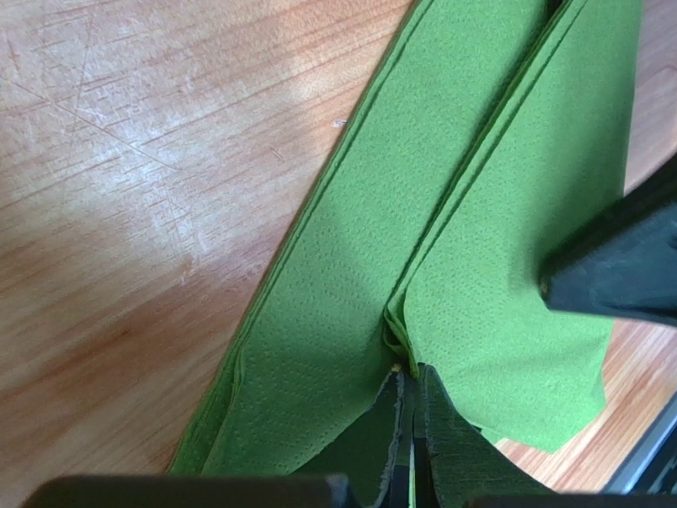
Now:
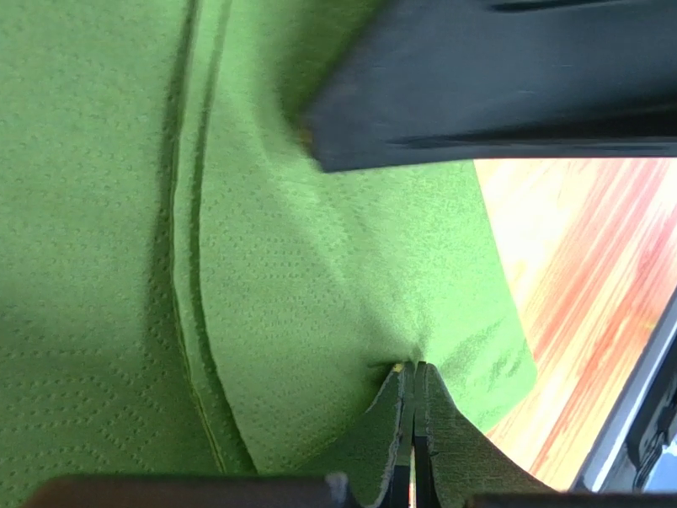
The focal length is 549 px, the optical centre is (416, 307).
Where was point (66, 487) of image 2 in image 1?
on the gripper
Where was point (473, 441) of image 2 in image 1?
on the gripper
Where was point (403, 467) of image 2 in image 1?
on the gripper
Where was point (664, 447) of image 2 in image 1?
out of view
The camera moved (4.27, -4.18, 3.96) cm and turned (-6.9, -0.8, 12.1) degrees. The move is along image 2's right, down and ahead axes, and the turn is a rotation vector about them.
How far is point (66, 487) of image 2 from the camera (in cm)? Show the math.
Same point in image 1: it moves with the camera, so can't triangulate
Estimated depth ≈ 3.3 cm
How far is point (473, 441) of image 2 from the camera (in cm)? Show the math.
Same point in image 1: it moves with the camera, so can't triangulate
Estimated depth ≈ 9.2 cm
